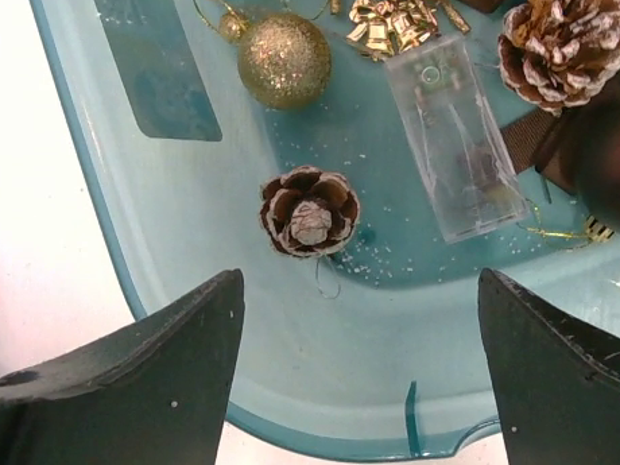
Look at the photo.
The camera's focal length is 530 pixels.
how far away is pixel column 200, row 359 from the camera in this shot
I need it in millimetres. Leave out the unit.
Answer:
115
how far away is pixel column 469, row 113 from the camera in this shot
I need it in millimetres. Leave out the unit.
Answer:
212
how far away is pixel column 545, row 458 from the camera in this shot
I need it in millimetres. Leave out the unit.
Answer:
93
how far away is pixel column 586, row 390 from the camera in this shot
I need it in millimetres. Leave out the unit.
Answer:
74
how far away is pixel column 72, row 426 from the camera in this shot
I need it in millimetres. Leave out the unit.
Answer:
67
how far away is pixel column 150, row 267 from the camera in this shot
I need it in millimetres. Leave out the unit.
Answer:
205
